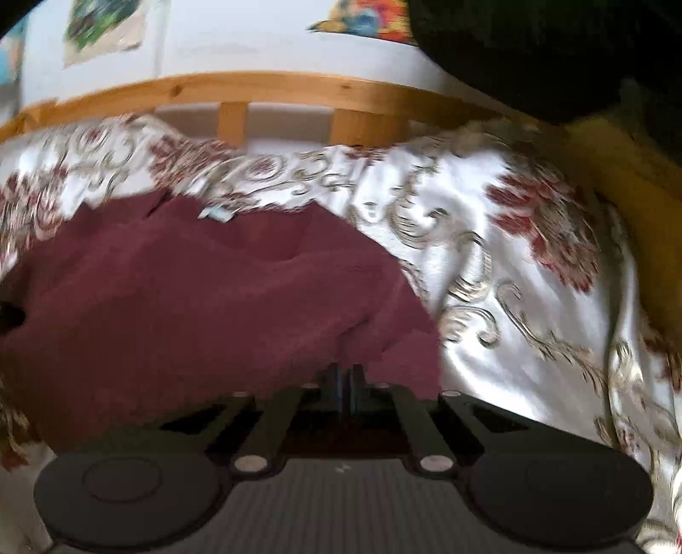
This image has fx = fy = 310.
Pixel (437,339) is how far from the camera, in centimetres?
20.8 centimetres
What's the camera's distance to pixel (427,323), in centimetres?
22.0 centimetres
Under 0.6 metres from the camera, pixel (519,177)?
Yes
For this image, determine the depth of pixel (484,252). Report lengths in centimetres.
24.5 centimetres
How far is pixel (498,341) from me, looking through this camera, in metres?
0.202 metres
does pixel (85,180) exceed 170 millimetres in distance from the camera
Yes
